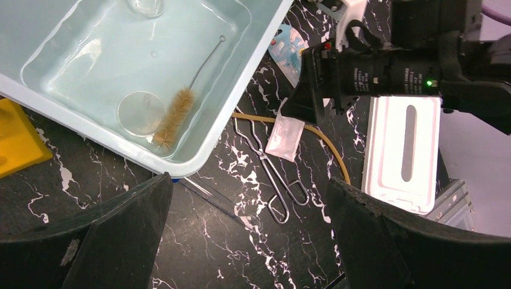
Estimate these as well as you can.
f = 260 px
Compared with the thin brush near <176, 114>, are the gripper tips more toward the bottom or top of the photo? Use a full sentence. The gripper tips are closer to the bottom edge than the thin brush near <176, 114>.
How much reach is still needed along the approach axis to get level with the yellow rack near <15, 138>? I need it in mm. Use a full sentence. In the gripper's forward direction, the gap from the tips to the yellow rack near <15, 138> measures 106 millimetres.
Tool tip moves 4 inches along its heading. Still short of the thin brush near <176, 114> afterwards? yes
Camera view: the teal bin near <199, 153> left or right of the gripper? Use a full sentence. With respect to the fingers, the teal bin near <199, 153> is located on the left.
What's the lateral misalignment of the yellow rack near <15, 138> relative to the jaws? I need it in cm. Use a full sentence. The horizontal offset in the image from the tool tip to the yellow rack near <15, 138> is 25.7 centimetres left.
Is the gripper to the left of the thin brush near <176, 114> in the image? no
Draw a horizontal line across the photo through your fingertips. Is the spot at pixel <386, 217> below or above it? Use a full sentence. In the photo, the spot at pixel <386, 217> is below the fingertips.
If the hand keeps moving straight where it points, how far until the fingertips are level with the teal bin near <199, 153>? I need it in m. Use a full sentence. In the pointing direction, the distance still to close between the jaws and the teal bin near <199, 153> is 0.064 metres.
